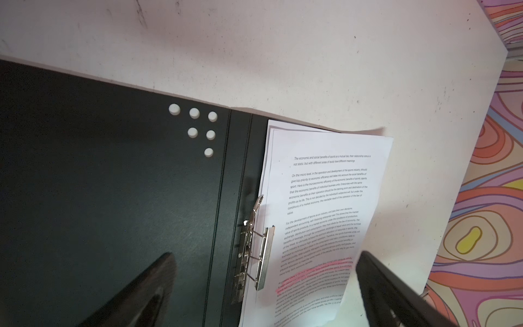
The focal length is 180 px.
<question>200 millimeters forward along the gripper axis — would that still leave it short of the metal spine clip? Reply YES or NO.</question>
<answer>NO</answer>
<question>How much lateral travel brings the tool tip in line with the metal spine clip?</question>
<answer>Left: 14 millimeters</answer>
